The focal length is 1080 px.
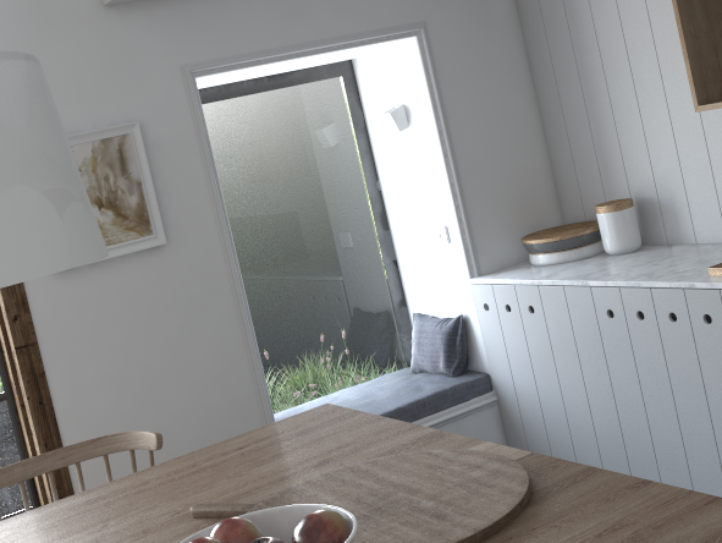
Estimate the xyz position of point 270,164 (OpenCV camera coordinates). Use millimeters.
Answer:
(-416, -491, 4915)

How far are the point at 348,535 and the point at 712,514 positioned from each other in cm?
61

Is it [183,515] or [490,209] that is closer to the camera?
[183,515]

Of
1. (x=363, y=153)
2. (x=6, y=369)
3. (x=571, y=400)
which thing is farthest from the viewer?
(x=363, y=153)

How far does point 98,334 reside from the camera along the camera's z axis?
393 centimetres

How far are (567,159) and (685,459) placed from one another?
152cm

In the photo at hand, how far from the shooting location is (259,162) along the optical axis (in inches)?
192

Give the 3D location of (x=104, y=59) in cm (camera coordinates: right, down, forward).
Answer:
(-95, -79, 393)

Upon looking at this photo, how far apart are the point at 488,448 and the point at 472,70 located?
8.77 ft

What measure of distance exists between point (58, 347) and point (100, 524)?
1501 mm

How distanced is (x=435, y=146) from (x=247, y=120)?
2.85 ft

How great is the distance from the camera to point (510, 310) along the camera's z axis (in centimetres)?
483

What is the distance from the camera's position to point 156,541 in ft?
7.46

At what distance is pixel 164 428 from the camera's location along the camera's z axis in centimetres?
405

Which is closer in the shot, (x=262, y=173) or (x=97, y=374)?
(x=97, y=374)

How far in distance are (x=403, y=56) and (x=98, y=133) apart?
1488 mm

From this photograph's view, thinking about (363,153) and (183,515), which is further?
(363,153)

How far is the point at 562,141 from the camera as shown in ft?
15.9

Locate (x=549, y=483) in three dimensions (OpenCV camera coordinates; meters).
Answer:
(0.36, 0.40, 2.11)

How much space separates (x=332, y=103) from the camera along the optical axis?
16.6 feet

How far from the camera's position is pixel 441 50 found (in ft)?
15.3

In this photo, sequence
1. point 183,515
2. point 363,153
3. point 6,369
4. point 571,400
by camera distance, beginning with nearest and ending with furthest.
1. point 183,515
2. point 6,369
3. point 571,400
4. point 363,153

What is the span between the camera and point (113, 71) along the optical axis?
12.9ft
